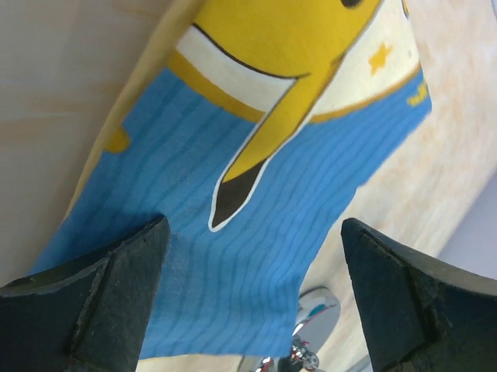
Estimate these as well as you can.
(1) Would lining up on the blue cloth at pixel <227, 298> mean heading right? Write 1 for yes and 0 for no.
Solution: 0
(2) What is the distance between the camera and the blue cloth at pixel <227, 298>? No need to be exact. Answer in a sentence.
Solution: The blue cloth at pixel <227, 298> has a depth from the camera of 206 mm.
